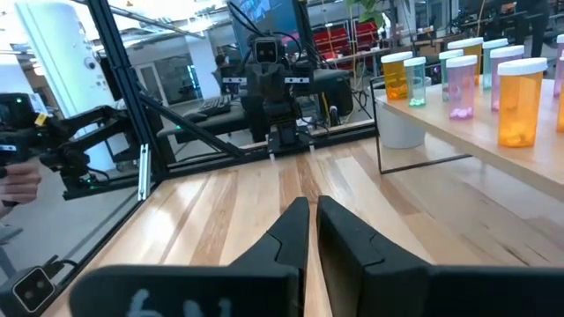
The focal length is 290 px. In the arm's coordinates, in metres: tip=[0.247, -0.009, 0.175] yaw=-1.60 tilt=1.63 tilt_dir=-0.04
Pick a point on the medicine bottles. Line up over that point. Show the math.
Medicine bottles: at (459, 88)
Where the gripper would land: below the image
Gap right in the image ≈ 0.173 m
Gap up in the image ≈ 0.202 m
Image right, in the arm's axes = (cos(yaw), sin(yaw)) = (cos(-1.60), sin(-1.60)) = (-0.029, -1.000)
Image up, in the arm's axes = (-sin(yaw), cos(yaw)) = (1.000, -0.029)
Move = gap right × image right + gap up × image up = 0.173 × (-0.029, -1.000) + 0.202 × (1.000, -0.029) = (0.197, -0.179) m
New position = tip + move = (0.247, -0.009) + (0.197, -0.179) = (0.444, -0.188) m
Length of the move = √(0.197² + (-0.179)²) = 0.266 m
Lined up already (within 0.02 m)? 0.266 ≥ 0.02, so no
